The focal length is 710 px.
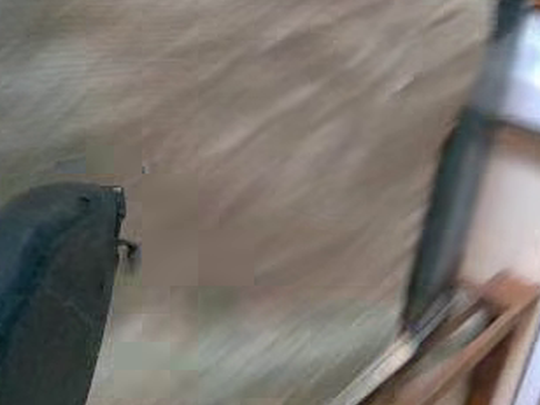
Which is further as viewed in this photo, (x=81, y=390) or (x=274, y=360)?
(x=274, y=360)

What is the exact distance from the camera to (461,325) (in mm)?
520

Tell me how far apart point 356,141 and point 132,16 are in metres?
0.13

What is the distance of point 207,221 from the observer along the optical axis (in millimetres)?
227

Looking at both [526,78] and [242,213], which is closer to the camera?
[242,213]

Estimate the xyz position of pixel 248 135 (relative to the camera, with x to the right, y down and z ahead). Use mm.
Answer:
(-7, -22, 225)

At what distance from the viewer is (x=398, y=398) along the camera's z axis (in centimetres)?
43.3

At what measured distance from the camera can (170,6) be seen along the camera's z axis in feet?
0.59

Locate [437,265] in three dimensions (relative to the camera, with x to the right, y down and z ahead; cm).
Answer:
(9.9, 3.7, 41.4)

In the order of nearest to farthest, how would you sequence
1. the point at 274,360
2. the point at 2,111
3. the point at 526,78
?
the point at 2,111 < the point at 274,360 < the point at 526,78

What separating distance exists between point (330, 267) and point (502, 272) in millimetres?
316

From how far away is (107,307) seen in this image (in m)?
0.10

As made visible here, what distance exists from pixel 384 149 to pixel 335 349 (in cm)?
9.9

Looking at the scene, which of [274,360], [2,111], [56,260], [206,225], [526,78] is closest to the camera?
[56,260]

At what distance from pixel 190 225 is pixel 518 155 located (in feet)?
1.25

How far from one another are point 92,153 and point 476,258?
0.46 meters

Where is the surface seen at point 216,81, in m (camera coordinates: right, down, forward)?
(-0.015, -0.035, 0.204)

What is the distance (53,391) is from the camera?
0.257ft

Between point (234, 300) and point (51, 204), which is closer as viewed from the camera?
point (51, 204)

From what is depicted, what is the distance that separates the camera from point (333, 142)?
0.26m

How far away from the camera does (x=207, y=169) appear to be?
8.52 inches

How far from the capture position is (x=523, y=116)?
0.51 meters

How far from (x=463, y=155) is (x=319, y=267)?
12.7 cm
